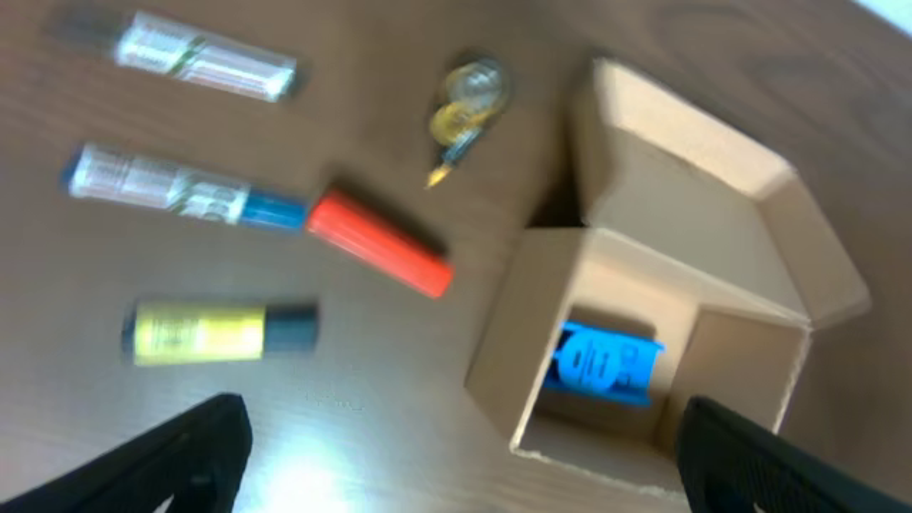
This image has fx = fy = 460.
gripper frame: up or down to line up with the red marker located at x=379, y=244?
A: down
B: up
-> A: down
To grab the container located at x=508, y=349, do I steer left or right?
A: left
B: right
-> B: right
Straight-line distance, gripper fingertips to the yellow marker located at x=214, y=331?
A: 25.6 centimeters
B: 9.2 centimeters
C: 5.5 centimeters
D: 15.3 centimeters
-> A: 25.6 centimeters
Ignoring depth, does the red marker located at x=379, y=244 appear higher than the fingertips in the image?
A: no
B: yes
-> B: yes
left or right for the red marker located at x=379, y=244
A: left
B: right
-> A: left
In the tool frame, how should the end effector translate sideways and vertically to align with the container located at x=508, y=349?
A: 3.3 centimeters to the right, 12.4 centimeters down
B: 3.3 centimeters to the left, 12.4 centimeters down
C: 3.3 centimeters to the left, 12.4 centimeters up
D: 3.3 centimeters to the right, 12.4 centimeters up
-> A: 3.3 centimeters to the right, 12.4 centimeters down
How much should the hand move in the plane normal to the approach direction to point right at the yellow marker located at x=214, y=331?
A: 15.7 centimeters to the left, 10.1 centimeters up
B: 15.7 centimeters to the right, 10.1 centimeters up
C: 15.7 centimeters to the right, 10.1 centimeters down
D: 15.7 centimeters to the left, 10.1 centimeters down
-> D: 15.7 centimeters to the left, 10.1 centimeters down
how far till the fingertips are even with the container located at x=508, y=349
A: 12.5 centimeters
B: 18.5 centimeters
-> B: 18.5 centimeters
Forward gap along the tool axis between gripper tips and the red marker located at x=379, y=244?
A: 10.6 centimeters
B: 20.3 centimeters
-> B: 20.3 centimeters
